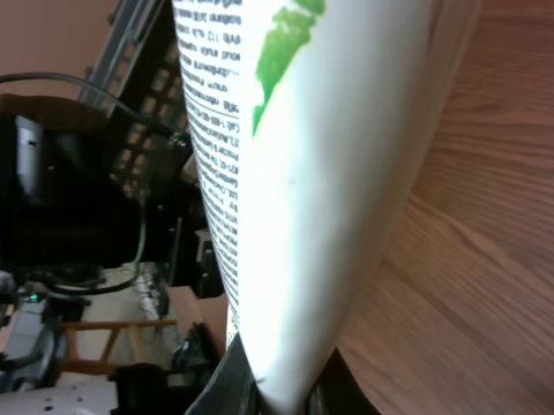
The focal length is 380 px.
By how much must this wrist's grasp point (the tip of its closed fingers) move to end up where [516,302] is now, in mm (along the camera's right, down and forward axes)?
(197, 44, 210)

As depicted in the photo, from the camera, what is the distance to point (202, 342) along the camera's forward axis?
0.616m

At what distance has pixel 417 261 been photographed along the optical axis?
38.3 cm

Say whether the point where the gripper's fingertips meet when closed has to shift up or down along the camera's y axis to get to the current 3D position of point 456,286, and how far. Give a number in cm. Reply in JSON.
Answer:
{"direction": "down", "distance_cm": 3.9}

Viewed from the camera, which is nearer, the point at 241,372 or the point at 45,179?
the point at 241,372

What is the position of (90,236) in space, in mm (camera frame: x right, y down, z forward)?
(-145, 23, 293)

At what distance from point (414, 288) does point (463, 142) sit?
159mm

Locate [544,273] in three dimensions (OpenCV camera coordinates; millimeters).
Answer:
(215, 53, 296)

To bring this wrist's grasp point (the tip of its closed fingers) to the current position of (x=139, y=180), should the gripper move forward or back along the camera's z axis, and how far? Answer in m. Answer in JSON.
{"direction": "forward", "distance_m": 0.212}

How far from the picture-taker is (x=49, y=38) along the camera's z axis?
0.857 m

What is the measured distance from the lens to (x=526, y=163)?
33.0cm

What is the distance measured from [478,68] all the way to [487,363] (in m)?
0.295

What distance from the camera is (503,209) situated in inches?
13.16

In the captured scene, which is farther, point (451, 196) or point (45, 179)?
point (451, 196)

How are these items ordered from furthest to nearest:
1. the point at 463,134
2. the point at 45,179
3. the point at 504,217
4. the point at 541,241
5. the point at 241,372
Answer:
the point at 463,134 > the point at 504,217 > the point at 541,241 > the point at 45,179 > the point at 241,372

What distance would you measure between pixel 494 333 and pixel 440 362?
56mm

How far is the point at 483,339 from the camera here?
1.035ft

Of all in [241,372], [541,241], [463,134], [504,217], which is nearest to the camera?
[241,372]

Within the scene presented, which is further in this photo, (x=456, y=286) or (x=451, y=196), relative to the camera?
(x=451, y=196)

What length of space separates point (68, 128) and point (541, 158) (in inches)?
14.86

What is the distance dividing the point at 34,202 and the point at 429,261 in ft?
1.137

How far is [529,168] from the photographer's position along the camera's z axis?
327 mm

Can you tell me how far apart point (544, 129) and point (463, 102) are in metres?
0.090

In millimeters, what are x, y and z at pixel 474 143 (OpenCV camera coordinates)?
(200, -65, 373)

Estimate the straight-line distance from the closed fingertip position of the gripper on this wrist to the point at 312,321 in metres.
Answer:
0.030

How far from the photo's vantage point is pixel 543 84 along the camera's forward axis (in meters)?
0.339

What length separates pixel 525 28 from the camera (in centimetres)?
36.8
